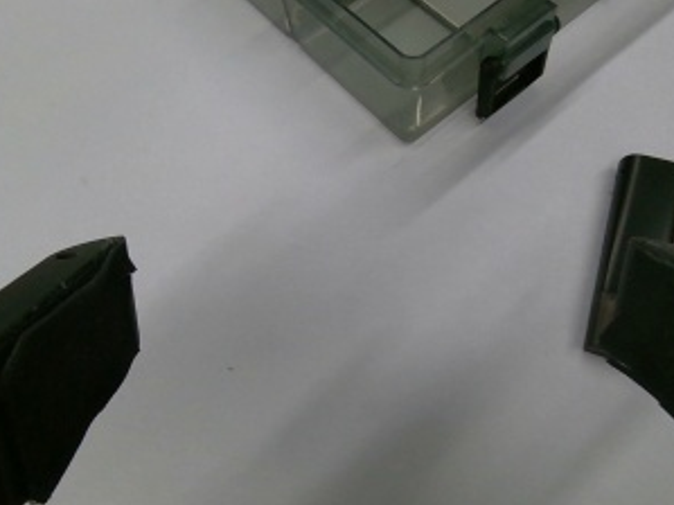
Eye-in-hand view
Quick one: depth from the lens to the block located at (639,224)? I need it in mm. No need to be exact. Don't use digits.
one hundred thirty-seven millimetres

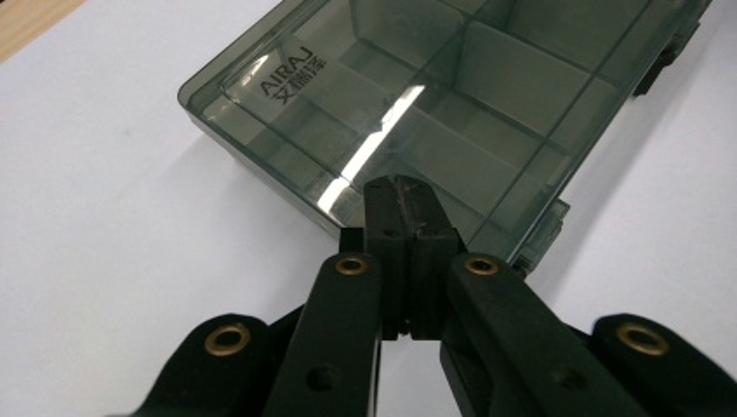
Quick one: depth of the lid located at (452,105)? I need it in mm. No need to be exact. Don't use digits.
one hundred eighty-five millimetres

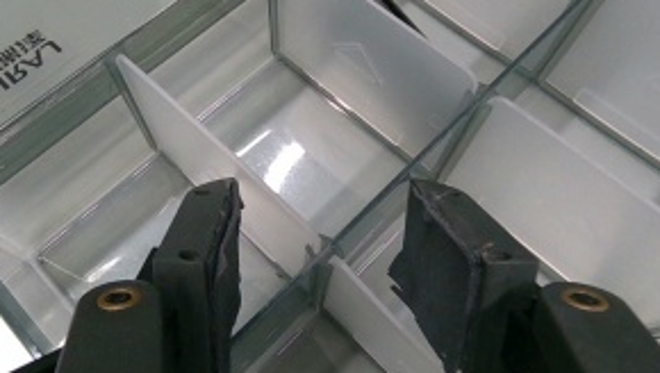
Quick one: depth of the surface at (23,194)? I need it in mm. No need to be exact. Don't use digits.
one hundred thirty-four millimetres

